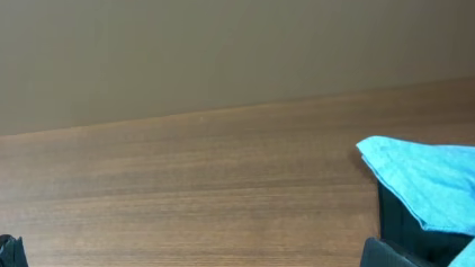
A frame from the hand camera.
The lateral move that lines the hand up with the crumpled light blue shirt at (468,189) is 253 mm to the right.
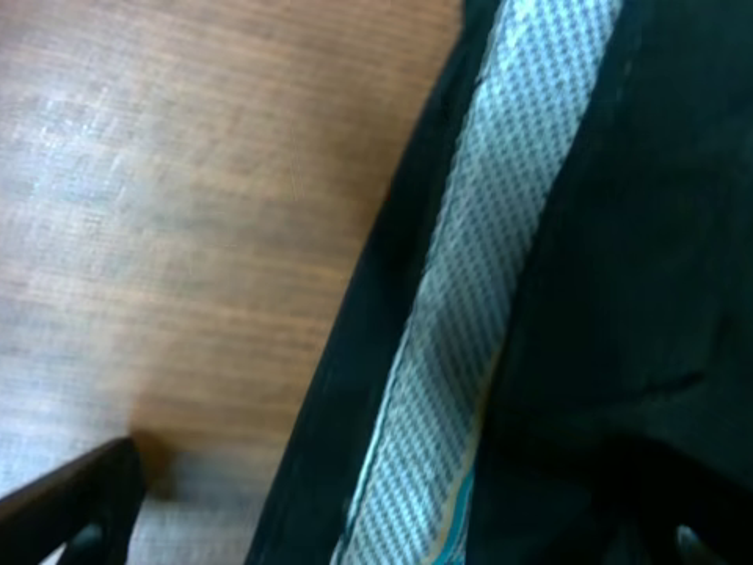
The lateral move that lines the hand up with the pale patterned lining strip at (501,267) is 23 mm to the right.
